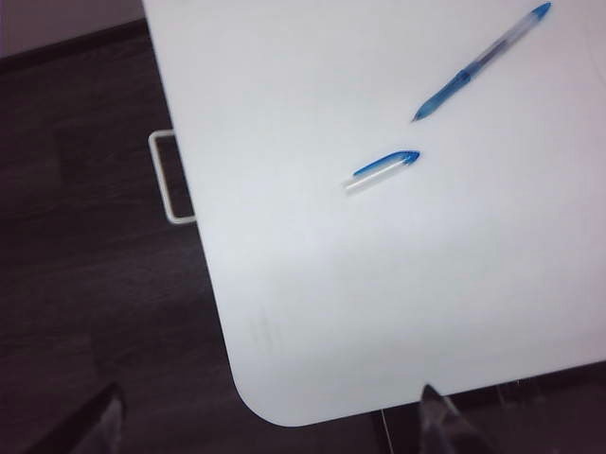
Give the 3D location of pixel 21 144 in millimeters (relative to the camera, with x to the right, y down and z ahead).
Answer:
(-714, -207, 1063)

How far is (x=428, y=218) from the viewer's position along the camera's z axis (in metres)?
0.335

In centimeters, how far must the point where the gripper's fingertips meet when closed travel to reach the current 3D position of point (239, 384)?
26.1

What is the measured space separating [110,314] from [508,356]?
36.42 inches

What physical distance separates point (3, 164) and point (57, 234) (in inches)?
9.13

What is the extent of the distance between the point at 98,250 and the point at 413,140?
2.960 feet

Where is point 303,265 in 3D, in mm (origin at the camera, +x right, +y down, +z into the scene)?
(-6, 30, 342)

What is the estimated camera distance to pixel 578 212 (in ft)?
1.063

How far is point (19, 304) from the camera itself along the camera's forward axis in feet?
3.382

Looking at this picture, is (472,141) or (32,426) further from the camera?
(32,426)

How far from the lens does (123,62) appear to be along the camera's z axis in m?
1.061

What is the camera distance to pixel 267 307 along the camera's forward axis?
1.121 feet

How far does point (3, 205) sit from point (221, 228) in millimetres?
979

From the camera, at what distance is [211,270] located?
0.349 m

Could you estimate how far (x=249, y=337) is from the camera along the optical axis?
1.118 ft

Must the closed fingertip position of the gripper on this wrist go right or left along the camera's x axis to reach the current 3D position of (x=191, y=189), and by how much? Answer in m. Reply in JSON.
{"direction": "left", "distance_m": 0.090}

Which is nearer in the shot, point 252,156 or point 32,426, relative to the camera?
point 252,156

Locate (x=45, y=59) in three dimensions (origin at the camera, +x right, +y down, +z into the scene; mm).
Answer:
(-654, -418, 1064)

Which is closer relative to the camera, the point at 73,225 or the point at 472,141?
the point at 472,141

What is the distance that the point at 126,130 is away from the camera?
3.425 ft

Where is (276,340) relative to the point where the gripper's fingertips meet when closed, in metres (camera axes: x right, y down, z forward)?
(-0.018, 0.051, 0.244)

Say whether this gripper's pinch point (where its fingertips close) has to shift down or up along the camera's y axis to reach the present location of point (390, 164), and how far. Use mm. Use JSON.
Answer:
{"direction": "up", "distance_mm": 89}

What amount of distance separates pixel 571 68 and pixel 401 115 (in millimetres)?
133

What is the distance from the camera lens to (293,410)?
33.3 cm

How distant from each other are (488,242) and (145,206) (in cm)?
86.9
